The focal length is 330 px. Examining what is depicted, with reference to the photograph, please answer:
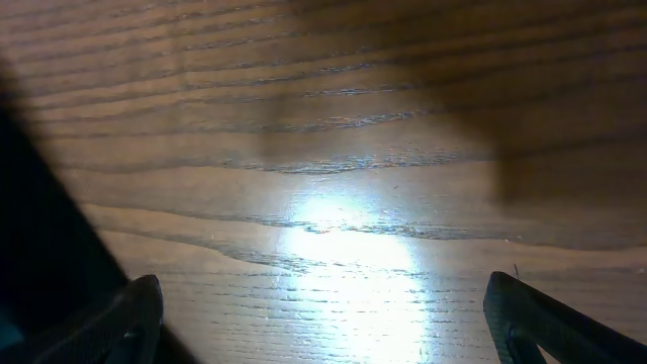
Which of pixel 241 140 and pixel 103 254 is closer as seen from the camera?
pixel 241 140

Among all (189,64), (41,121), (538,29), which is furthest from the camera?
(41,121)

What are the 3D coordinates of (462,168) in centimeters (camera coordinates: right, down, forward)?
(4.9, -0.4, 11.4)

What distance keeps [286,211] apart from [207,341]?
94 millimetres

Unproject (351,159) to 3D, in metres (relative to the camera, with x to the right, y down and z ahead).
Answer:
(0.011, -0.008, 0.123)

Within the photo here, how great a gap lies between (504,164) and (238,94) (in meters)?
0.099

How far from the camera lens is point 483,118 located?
0.352 ft

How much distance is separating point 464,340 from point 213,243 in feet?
0.383

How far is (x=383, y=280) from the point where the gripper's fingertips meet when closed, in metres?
0.049

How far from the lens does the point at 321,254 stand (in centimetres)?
13.9

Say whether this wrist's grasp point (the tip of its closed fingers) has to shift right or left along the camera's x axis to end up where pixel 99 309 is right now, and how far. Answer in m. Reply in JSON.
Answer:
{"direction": "left", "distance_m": 0.049}

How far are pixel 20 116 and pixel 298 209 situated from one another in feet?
0.472

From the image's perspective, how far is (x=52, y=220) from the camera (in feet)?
0.550

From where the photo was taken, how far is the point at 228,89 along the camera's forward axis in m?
0.126

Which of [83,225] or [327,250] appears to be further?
[83,225]

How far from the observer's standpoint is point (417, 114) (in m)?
0.112

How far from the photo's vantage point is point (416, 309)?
0.448ft

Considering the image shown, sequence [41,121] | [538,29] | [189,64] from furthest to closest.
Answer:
[41,121]
[189,64]
[538,29]

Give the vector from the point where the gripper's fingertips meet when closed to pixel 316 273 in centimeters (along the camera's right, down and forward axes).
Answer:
(-0.1, 0.6, 4.8)

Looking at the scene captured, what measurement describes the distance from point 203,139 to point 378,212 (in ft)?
0.253

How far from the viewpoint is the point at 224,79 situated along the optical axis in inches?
4.92

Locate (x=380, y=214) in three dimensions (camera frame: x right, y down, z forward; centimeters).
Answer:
(2.3, 1.3, 12.7)

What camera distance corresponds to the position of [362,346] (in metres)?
0.150

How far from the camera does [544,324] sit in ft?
0.226

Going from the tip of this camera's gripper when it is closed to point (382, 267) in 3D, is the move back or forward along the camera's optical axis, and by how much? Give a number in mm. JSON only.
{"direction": "forward", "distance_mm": 39}

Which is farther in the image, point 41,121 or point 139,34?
point 41,121

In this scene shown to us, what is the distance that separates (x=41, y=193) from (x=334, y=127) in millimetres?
157
